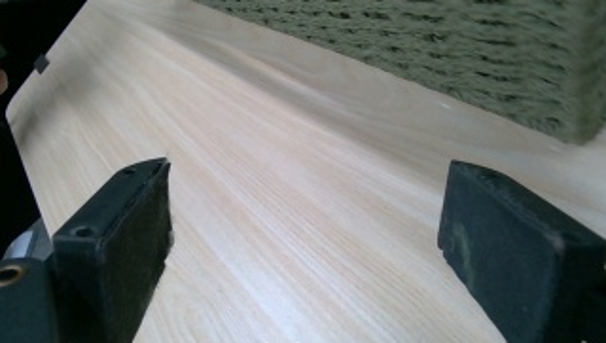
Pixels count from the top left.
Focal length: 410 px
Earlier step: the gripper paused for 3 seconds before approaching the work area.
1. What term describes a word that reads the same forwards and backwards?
Such a word is called a palindrome.
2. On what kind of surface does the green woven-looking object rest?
A light wood-grain surface
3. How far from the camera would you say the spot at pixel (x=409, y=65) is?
about 0.202 m
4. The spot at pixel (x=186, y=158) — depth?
about 0.291 m
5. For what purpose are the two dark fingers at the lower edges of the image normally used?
They are normally used to grasp and hold objects.
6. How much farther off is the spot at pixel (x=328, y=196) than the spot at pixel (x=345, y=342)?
about 0.034 m
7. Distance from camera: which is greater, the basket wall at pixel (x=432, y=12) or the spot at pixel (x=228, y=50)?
the spot at pixel (x=228, y=50)
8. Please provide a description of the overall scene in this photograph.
The photograph looks down at a pale surface with a wood-grain pattern, with two dark gripper fingers visible at the lower left and lower right. A green, woven-looking object occupies the upper right. The area between the fingers appears to be empty.
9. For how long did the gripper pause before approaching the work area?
The gripper paused for 3 seconds.
